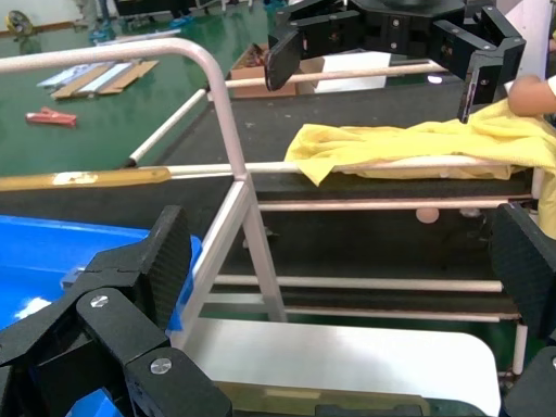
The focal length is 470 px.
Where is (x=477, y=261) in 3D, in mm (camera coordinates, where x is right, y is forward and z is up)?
(607, 1400, -160)

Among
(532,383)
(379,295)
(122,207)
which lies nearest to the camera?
(532,383)

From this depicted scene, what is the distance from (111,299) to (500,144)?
1130 millimetres

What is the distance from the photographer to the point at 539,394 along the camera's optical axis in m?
0.076

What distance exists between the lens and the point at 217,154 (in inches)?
59.57

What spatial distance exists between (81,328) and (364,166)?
1.077m

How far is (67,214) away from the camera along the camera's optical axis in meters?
0.821

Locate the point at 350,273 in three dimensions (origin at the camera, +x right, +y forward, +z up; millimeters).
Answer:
(226, 1458, -199)

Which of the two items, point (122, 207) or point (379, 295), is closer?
point (122, 207)

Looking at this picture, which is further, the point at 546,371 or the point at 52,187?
the point at 52,187

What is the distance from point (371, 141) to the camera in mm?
1229

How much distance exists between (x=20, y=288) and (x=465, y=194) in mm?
913

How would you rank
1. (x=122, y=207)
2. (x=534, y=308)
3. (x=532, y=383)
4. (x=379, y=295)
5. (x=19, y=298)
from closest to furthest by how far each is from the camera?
(x=532, y=383) → (x=534, y=308) → (x=19, y=298) → (x=122, y=207) → (x=379, y=295)

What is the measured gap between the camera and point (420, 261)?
144.2 cm

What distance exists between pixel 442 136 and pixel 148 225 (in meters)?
0.771

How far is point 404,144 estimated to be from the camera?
3.866 ft

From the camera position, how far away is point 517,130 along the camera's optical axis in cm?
107.9

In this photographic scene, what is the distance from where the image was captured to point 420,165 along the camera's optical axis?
1.105 metres

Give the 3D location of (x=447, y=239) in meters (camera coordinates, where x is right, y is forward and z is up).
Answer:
(0.542, 1.471, -0.098)

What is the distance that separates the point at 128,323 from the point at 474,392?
27.76 inches

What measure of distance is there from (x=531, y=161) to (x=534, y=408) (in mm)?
1076

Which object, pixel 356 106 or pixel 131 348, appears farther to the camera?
pixel 356 106

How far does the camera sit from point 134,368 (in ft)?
0.295
